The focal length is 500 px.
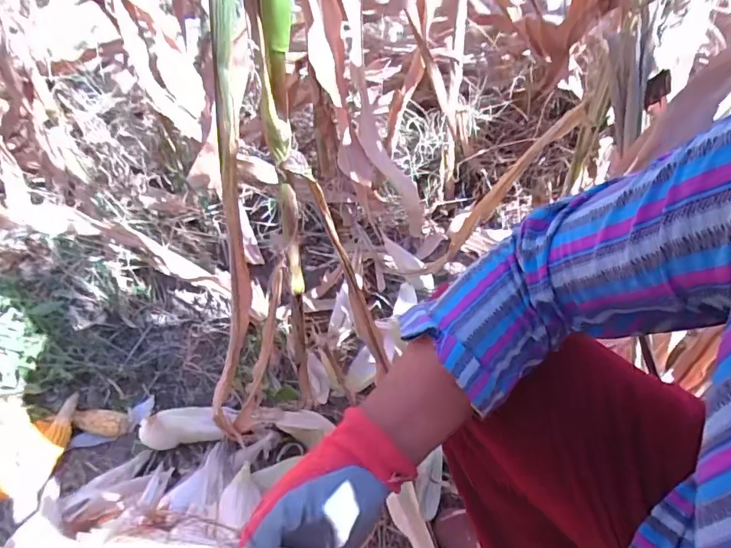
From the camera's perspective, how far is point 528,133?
1.152 metres

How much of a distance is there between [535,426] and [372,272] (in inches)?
24.47

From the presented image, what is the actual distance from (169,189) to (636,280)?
111.6 cm

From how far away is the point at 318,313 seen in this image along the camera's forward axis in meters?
1.021

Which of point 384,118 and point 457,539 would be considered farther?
point 384,118

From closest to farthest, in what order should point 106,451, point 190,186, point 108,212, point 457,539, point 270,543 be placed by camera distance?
point 270,543, point 457,539, point 106,451, point 190,186, point 108,212

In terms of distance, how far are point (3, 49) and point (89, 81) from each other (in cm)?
20.2

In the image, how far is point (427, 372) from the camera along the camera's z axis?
37.8 cm

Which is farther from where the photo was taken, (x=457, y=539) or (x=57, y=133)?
(x=57, y=133)

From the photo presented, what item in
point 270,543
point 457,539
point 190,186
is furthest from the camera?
point 190,186

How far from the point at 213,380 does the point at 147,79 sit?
26.05 inches

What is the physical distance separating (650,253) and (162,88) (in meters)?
1.097

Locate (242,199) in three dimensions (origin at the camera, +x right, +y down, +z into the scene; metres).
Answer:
(-0.280, -0.169, 1.136)

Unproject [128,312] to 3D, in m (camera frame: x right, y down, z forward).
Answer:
(-0.496, 0.082, 1.045)

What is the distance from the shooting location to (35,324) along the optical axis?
3.352 ft

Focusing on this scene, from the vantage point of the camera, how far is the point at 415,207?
1174 millimetres

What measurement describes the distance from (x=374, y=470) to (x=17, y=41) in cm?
127.9

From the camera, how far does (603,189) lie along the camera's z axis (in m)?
0.339

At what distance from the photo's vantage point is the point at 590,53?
3.536ft

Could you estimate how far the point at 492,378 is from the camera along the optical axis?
381 mm

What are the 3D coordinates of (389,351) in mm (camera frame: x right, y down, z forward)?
(45, 145, 933)

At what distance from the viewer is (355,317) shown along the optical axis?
0.669m

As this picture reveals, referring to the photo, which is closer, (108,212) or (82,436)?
(82,436)
